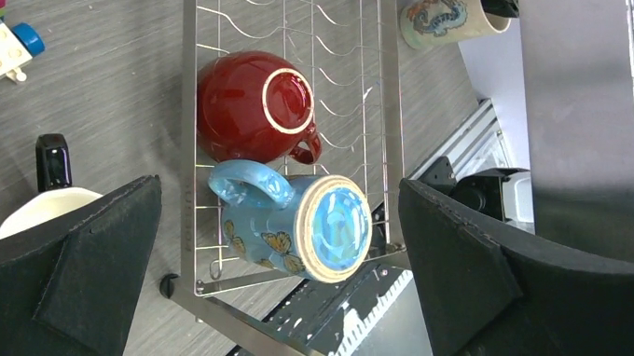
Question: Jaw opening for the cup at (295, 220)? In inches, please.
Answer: roughly 3.0 inches

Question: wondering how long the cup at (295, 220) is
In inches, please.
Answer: roughly 5.4 inches

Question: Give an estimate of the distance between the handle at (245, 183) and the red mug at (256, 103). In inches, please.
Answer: roughly 2.7 inches

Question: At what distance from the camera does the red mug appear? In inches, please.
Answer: roughly 12.8 inches

